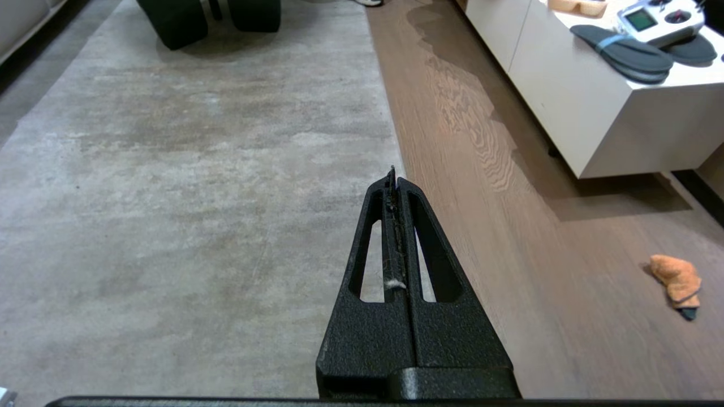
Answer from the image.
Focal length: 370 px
How far from the cloth at pixel 676,276 is the point at 677,110 (centimetres)? Round it. Digits only.
41
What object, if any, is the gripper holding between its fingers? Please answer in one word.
Nothing
How far does the camera sit from the cloth at pixel 676,276 (centimetres)? Round it. Digits only.
91
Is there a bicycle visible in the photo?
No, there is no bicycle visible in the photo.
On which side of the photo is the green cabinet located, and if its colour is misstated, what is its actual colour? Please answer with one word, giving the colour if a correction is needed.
White
